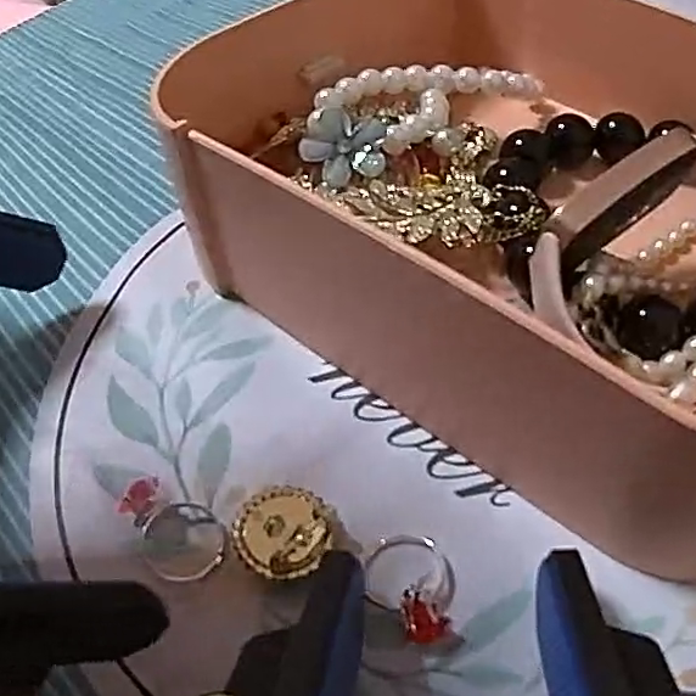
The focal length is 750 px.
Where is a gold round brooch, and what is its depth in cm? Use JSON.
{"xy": [280, 533], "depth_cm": 13.4}
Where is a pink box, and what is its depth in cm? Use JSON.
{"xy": [445, 332], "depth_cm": 12.3}
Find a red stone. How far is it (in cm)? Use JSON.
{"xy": [424, 623], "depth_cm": 12.4}
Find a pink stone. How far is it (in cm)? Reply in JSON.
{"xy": [178, 533], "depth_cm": 13.7}
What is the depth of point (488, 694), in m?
0.118
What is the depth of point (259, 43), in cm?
18.1
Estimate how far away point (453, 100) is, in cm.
23.0
